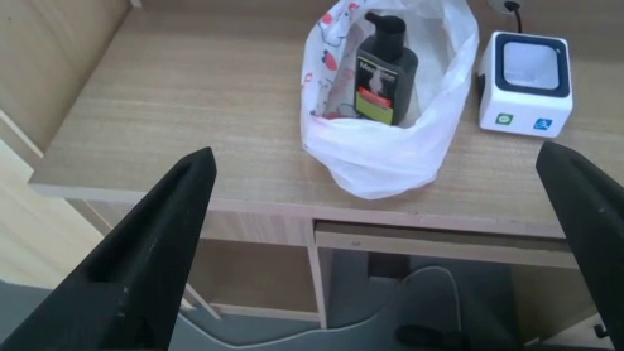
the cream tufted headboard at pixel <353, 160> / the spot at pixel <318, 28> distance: Not found.
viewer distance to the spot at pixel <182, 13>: 65.0 cm.
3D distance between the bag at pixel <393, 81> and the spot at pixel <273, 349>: 81.3 cm.
